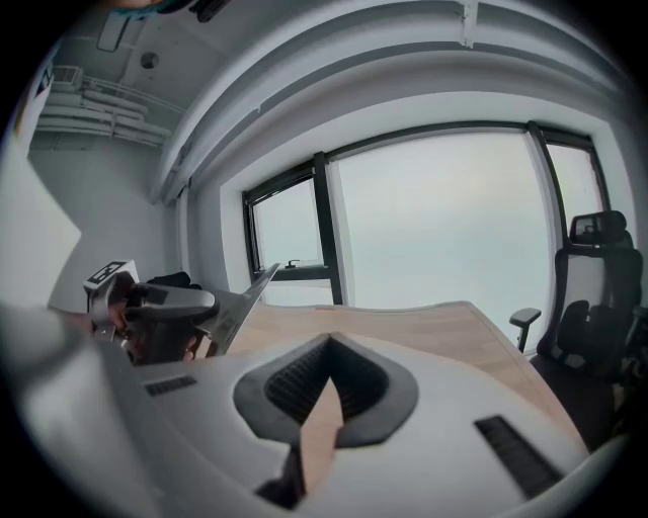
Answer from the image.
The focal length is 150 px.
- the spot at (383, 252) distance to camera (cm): 100.1
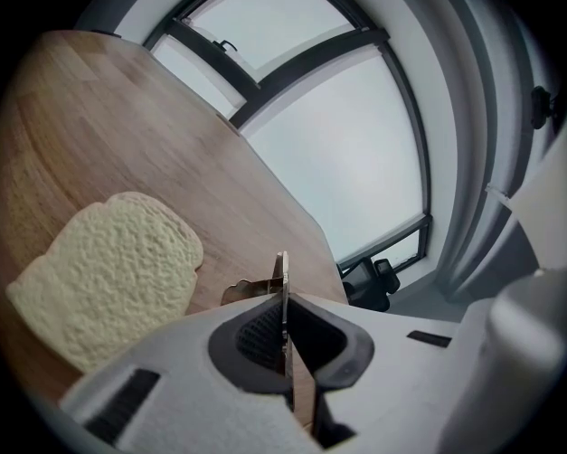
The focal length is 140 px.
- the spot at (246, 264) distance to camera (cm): 17.7
